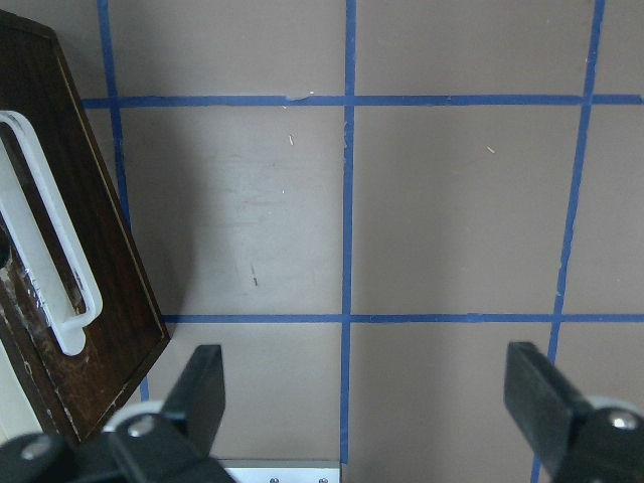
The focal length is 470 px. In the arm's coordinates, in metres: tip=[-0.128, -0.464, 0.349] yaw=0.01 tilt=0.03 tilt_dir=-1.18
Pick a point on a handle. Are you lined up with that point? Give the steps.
Handle: at (65, 322)
Spot straight below the gripper: (344, 200)
Error right in the image ≈ -0.212 m
Error up in the image ≈ -0.064 m
Image right, in the arm's axes = (cos(yaw), sin(yaw)) = (cos(0.01), sin(0.01)) = (1.000, 0.010)
Image up, in the arm's axes = (-sin(yaw), cos(yaw)) = (-0.010, 1.000)
Move = error right × image right + error up × image up = -0.212 × (1.000, 0.010) + (-0.064) × (-0.010, 1.000) = (-0.211, -0.066) m
New position = tip + move = (-0.128, -0.464) + (-0.211, -0.066) = (-0.339, -0.530) m
Distance to move = √((-0.211)² + (-0.066)²) = 0.221 m
Lined up (within 0.02 m)? 0.221 ≥ 0.02, so no
